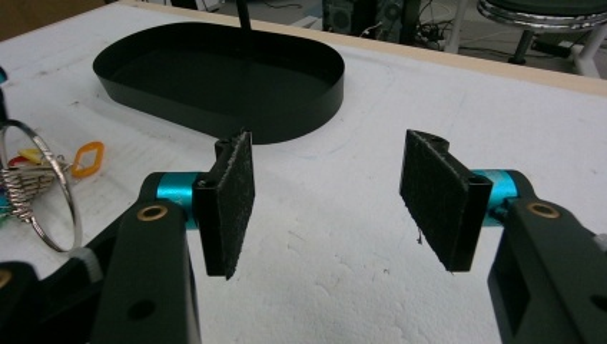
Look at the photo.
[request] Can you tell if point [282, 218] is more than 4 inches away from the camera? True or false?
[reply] true
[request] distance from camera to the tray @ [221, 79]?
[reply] 14.0 inches
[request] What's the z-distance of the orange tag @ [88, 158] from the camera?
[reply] 10.8 inches
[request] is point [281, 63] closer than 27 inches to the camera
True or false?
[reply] true
